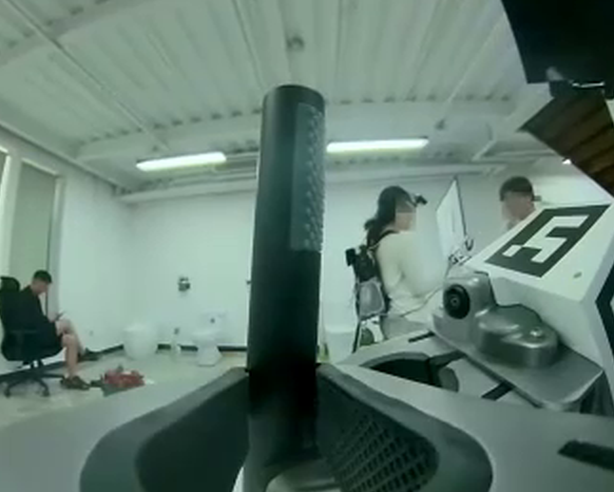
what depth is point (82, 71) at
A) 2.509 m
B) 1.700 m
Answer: B)
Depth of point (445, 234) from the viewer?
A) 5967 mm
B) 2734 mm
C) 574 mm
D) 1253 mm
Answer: B)
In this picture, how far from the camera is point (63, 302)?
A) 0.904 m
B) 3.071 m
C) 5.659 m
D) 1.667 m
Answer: B)
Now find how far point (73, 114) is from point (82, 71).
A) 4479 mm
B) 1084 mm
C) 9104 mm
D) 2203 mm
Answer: B)
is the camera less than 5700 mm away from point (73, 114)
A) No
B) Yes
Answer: B)
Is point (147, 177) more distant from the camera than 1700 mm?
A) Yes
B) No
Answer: A)
